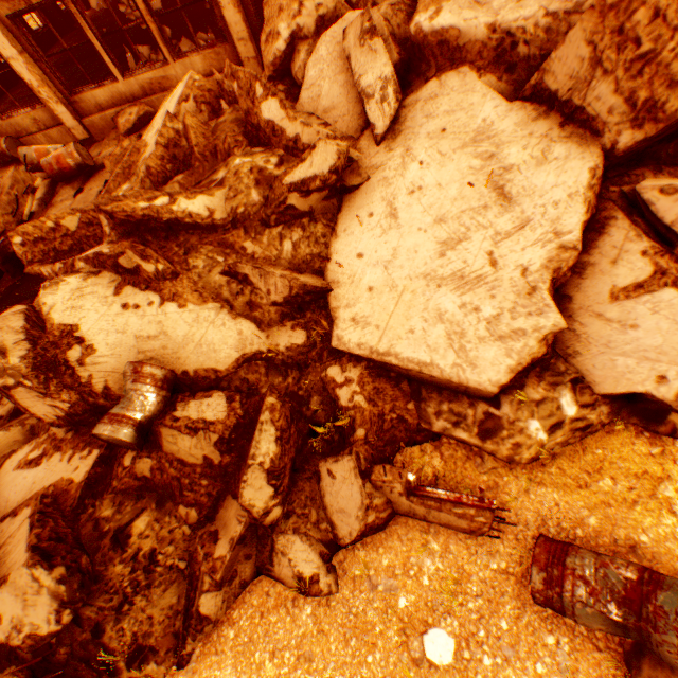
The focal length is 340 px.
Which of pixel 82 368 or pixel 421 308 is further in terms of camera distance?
pixel 82 368

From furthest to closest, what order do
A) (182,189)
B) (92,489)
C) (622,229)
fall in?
(182,189) → (92,489) → (622,229)

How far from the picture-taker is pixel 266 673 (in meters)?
3.03

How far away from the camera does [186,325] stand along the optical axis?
428 cm

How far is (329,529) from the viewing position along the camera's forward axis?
3592mm

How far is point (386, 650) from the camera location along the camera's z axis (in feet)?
9.80

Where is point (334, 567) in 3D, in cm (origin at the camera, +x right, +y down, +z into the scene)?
(-5, 235, 349)

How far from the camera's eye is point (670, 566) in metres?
2.72

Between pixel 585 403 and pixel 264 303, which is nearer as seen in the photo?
pixel 585 403

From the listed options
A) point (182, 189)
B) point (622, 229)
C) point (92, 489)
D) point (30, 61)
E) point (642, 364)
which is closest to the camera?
point (642, 364)

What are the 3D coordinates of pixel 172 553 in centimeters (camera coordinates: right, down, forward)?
(-179, 230, 363)

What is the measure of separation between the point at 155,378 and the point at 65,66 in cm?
1537

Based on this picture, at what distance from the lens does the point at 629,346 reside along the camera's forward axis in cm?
316

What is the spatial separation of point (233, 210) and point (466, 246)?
3.02 metres

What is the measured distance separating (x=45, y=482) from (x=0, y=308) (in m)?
3.97

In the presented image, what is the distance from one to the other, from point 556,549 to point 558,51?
183 inches

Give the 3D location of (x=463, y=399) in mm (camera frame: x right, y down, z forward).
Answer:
(1292, 632, 3518)

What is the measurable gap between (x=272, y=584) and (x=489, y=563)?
2.18 meters

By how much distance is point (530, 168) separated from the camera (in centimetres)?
363

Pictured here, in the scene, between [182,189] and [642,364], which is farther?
[182,189]

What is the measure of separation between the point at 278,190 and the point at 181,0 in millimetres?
14399

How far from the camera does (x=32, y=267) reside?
485 cm

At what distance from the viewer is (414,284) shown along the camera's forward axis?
148 inches
